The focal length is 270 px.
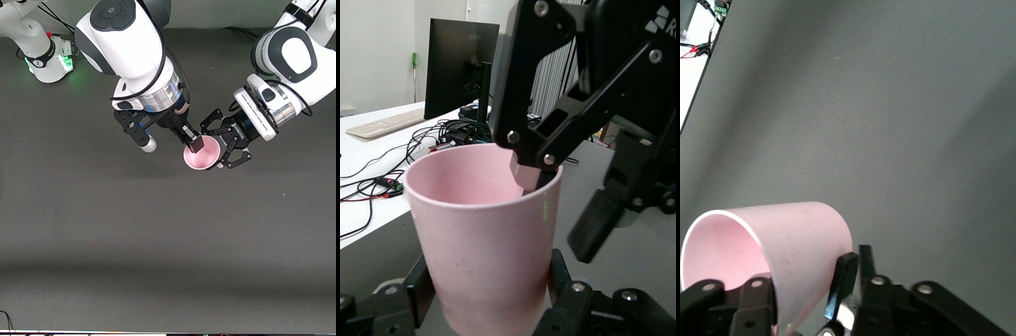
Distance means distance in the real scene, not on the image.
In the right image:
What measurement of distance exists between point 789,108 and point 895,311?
0.508 metres

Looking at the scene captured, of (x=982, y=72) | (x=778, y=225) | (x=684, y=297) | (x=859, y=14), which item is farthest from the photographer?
(x=859, y=14)

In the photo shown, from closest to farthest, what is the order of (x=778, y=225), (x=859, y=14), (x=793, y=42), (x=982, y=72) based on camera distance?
(x=778, y=225), (x=982, y=72), (x=859, y=14), (x=793, y=42)

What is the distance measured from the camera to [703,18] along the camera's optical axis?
1.843 feet

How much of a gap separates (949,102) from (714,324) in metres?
0.464

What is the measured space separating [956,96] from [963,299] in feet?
1.336

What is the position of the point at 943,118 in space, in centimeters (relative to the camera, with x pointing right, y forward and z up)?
(16.9, 47.8, 8.7)

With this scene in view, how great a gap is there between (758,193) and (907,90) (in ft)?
1.345

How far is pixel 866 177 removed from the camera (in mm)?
549

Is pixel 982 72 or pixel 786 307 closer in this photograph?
pixel 786 307

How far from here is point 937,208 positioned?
0.525 metres

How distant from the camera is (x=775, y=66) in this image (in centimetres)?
54.2

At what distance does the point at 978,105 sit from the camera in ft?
1.496

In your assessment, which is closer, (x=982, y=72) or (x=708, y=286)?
(x=708, y=286)

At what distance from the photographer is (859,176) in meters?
0.552

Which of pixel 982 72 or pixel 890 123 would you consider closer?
pixel 982 72

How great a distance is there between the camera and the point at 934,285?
0.366 ft

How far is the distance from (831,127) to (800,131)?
6.8cm

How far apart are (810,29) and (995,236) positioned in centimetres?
52.1

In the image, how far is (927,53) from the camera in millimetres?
457

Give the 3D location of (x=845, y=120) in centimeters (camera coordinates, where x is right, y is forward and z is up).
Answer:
(-0.5, 53.1, 9.2)

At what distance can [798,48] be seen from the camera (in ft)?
1.706

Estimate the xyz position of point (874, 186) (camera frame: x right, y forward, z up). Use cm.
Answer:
(5.3, 54.9, -3.7)
